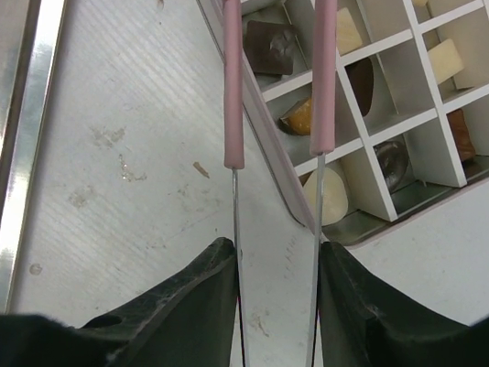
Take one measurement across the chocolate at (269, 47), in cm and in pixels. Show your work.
Physical size ≈ 2.7 cm
Opposite edges: (266, 73), (273, 22)
Apparent size = sqrt((273 - 266)^2 + (73 - 22)^2) = 51 px
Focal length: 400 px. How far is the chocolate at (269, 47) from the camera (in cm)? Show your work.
Depth = focal length * physical size / apparent size = 400 * 2.7 / 51 = 21.2 cm
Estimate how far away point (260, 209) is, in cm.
25.3
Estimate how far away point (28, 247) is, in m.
0.225
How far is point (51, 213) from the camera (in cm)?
22.5
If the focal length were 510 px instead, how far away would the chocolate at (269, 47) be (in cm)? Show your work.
Depth = focal length * physical size / apparent size = 510 * 2.7 / 51 = 27.0 cm
